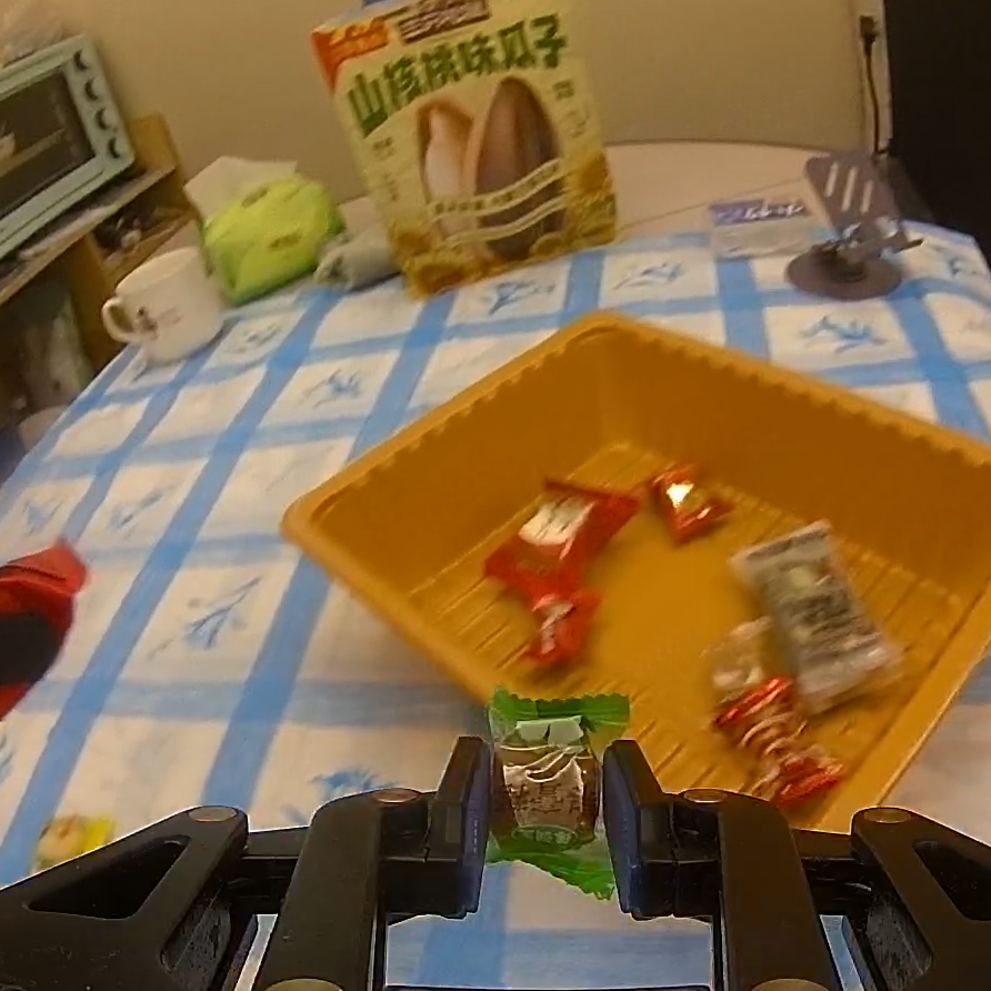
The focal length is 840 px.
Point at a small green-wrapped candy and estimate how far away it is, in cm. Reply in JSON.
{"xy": [546, 771], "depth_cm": 12.8}
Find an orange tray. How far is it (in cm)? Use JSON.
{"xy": [776, 382], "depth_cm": 36.7}
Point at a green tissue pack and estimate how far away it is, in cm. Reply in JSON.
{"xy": [271, 227], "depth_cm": 73.3}
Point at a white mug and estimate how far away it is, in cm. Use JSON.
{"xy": [166, 310], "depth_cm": 66.1}
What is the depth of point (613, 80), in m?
1.137
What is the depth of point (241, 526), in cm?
48.3
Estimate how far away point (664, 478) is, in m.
0.398
